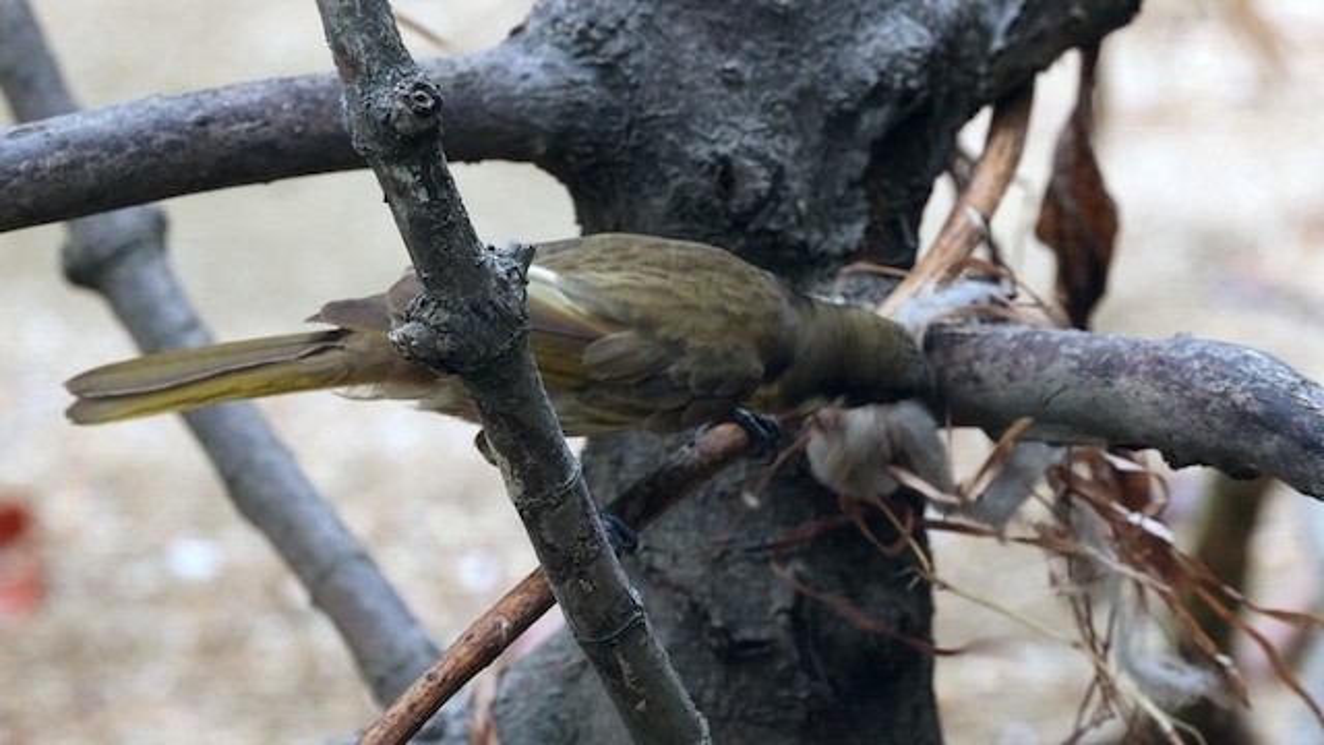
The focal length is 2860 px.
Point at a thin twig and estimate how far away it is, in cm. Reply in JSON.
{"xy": [973, 199], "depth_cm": 56.5}
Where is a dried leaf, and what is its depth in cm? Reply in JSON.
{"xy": [1078, 207], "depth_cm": 59.4}
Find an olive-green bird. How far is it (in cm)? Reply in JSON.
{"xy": [582, 346], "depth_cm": 51.7}
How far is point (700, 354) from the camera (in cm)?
52.2
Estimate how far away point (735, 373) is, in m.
0.524
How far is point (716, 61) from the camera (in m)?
0.526
